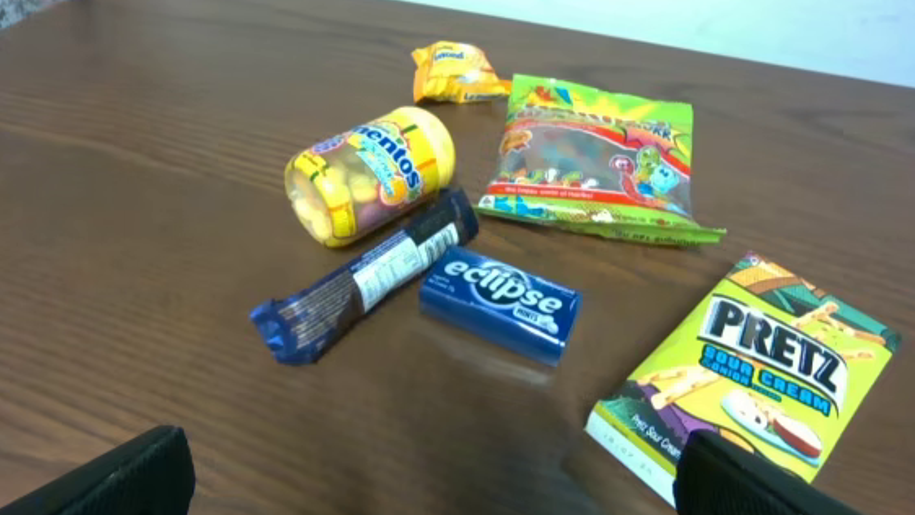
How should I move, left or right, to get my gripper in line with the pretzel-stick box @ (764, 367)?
Looks like right.
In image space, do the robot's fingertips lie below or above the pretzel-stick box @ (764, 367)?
In the frame, the robot's fingertips are below the pretzel-stick box @ (764, 367).
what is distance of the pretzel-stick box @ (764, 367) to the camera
0.232 m, roughly.
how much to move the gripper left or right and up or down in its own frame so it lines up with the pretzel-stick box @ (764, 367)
Move the gripper 0.148 m to the right and 0.068 m down.
